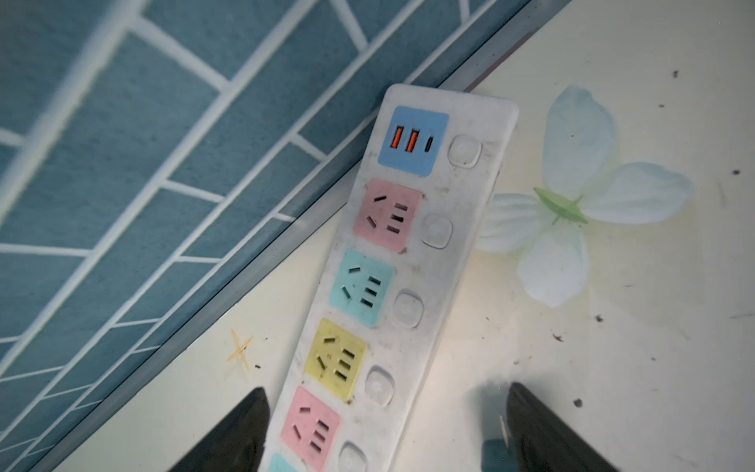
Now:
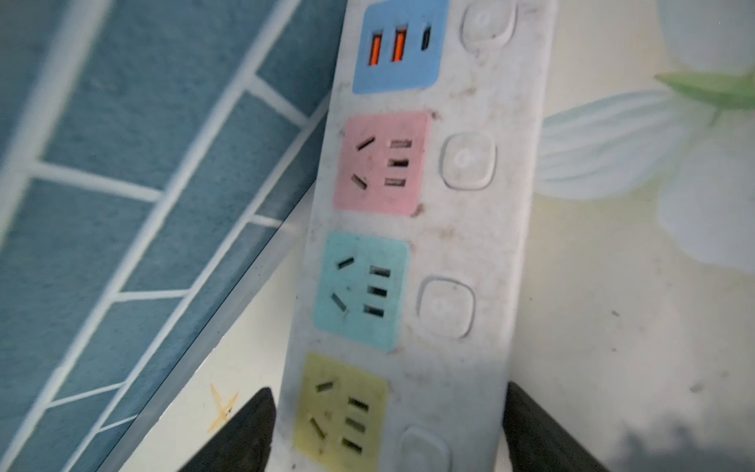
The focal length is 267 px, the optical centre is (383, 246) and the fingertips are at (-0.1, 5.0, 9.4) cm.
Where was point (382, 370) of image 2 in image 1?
[366, 337]
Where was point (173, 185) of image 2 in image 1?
[232, 193]
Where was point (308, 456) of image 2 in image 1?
[313, 377]
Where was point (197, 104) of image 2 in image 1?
[258, 150]
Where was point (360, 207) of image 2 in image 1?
[369, 238]
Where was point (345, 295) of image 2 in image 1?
[351, 289]
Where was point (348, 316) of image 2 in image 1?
[350, 302]
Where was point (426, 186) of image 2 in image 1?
[410, 238]
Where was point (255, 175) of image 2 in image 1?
[283, 188]
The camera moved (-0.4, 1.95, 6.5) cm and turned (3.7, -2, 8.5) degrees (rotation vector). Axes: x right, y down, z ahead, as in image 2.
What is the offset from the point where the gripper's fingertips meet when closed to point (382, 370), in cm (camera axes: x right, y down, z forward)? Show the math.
In image 1: (366, 337)
Lens distortion: small, but non-square pixels can throw off triangulation
Depth by eye ≈ 7.8 cm
Right of the camera ≈ 0.0 cm
Down from the camera ≈ 3.4 cm
From the fingertips = (right, down, depth) − fingertips = (0.0, 3.4, 7.8) − (-0.1, 5.0, 9.4) = (0.1, -1.6, -1.6) cm
Would the fingertips close on that exact spot? no
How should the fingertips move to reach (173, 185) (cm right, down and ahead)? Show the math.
In image 1: (232, 193)
Lens distortion: small
Corrected for the turn = (232, 193) rotated by (-3.7, 2, -8.5) degrees = (240, 233)
Shift in x = 240 − 173 = 67 px
Pixels from centre = 240 − 383 = -143 px
Depth = (focal length × move right − pixels from centre × move ahead) ÷ shift = (267 × (-0.4) − (-143) × 6.5) ÷ 67 = (-106.8 − (-929.5)) ÷ 67 = 822.7 ÷ 67 = 12.3 cm
Right of the camera = (x − centre x) × depth ÷ focal length = (173 − 383) × 12.3 ÷ 267 = -9.7 cm
Down from the camera = (y − centre y) × depth ÷ focal length = (185 − 246) × 12.3 ÷ 267 = -2.8 cm
From the fingertips = (right, down, depth) − fingertips = (-9.7, -2.8, 12.3) − (-0.1, 5.0, 9.4) = (-9.6, -7.8, 2.9) cm
Would the fingertips close on that exact spot? no
